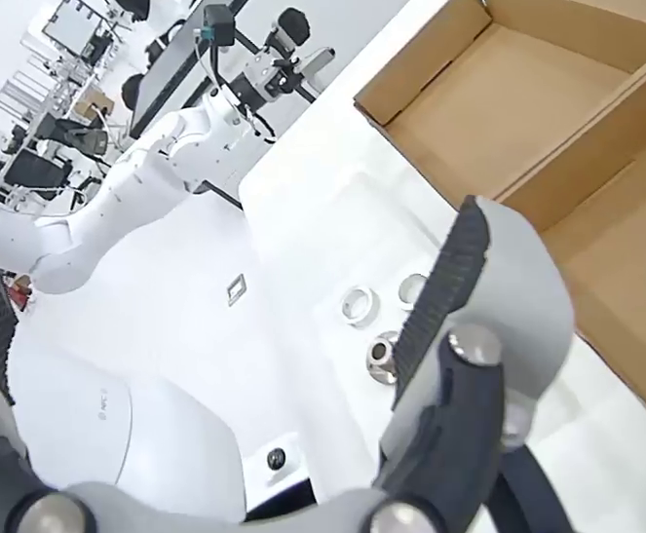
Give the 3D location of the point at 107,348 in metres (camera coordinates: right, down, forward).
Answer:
(-1.321, 0.503, 2.715)

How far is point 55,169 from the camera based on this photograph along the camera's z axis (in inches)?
134.04

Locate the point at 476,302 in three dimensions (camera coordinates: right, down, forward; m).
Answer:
(0.027, 0.006, 0.091)

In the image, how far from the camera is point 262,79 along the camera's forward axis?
0.60 meters

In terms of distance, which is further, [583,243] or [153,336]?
[153,336]

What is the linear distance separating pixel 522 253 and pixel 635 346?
352 millimetres

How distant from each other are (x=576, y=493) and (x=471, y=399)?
0.36 meters

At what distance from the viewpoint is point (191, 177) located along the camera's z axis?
0.64 metres

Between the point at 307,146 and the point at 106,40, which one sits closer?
the point at 307,146

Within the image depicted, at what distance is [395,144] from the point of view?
24.38 inches

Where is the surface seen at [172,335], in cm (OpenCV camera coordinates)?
(-77.3, 34.9, 230.7)

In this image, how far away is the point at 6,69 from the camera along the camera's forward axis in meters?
4.55

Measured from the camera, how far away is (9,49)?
4.43m

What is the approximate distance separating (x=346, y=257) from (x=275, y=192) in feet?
0.89

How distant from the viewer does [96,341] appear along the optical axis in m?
2.86

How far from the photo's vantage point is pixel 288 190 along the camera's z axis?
826 millimetres

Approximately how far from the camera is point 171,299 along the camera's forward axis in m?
2.51

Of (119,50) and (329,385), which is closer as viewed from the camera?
(329,385)

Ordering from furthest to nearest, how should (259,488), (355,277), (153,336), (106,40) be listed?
1. (106,40)
2. (153,336)
3. (259,488)
4. (355,277)

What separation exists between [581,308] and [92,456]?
0.46m

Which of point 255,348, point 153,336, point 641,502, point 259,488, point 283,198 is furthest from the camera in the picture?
point 153,336

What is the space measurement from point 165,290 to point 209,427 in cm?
216.0

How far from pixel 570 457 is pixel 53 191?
399.7cm
